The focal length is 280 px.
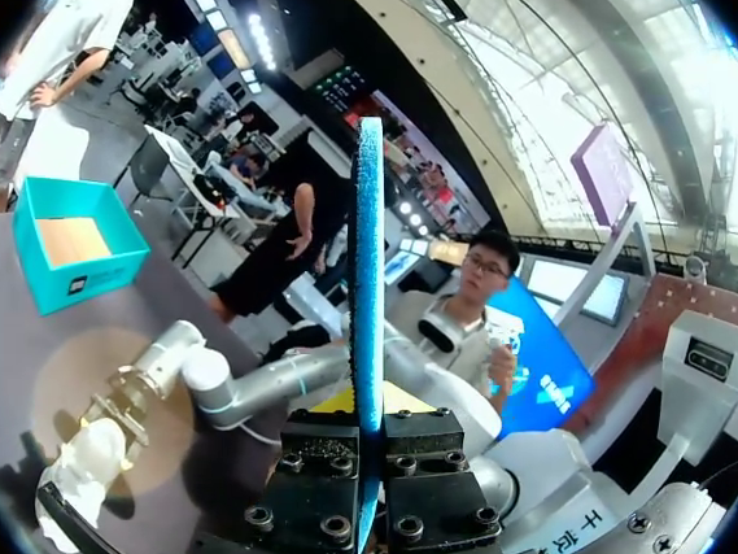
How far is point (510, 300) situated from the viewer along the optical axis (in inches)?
49.53

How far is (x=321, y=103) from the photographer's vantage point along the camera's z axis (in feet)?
17.576

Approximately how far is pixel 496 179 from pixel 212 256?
215.42 inches

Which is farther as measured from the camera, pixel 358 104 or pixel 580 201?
pixel 358 104

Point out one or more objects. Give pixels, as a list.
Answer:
- insole (369,258)

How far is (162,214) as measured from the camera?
226.4 cm

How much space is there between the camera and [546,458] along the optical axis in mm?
334

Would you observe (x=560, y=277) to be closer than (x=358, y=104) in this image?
Yes

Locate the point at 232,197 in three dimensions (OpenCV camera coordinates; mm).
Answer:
(-1226, -709, 2183)

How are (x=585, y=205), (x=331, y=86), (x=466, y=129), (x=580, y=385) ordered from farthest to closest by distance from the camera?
(x=331, y=86) → (x=466, y=129) → (x=585, y=205) → (x=580, y=385)

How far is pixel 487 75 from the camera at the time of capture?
3.983m

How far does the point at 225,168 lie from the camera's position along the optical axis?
2.969 metres

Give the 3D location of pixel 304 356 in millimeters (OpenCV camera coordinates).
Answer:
(-152, 184, 610)

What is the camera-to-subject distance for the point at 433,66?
4.189m

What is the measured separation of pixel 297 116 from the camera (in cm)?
541.2

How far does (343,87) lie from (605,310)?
650.1cm

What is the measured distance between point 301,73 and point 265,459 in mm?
7032

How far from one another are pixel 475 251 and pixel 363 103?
604.7cm
